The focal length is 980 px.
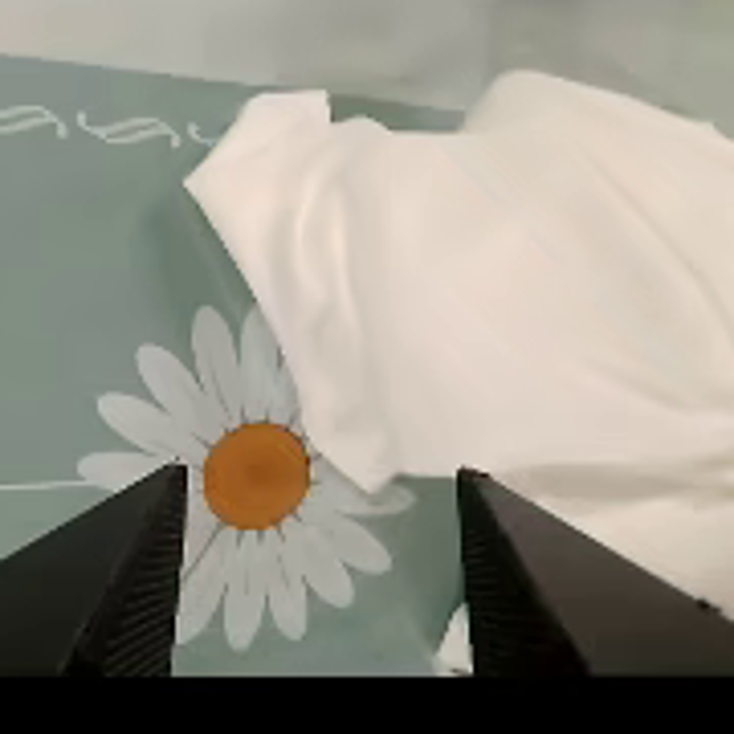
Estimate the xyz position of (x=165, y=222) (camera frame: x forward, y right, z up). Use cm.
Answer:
(30.7, -6.4, 4.6)

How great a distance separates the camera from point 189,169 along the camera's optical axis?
12.13 inches

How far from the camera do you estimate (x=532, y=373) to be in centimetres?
36.3

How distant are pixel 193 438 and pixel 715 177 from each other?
22.8cm

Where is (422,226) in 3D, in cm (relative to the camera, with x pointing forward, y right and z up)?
(34.3, 1.9, 4.9)

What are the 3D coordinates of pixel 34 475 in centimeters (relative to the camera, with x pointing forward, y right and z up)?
(30.1, -10.3, -3.3)

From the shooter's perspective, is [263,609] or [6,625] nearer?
[6,625]

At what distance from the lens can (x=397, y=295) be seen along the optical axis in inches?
13.47

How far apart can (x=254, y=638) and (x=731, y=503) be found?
207 mm

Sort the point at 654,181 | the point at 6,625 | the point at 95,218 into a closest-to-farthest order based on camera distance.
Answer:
1. the point at 6,625
2. the point at 95,218
3. the point at 654,181

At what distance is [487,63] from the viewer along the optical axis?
0.346m

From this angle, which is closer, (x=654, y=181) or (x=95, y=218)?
(x=95, y=218)

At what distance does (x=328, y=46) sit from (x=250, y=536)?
0.544 feet

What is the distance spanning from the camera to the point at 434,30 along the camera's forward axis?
1.103ft

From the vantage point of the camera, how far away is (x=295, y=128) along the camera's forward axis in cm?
32.0

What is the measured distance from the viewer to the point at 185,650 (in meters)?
0.327

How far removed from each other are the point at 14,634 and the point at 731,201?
371mm

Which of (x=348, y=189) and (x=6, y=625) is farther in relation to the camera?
(x=348, y=189)

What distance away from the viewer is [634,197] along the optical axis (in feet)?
1.216

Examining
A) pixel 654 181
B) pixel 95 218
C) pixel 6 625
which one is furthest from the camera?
pixel 654 181

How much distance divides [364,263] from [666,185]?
12.8 cm

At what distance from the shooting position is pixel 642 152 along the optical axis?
0.374 m

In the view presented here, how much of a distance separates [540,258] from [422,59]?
83mm
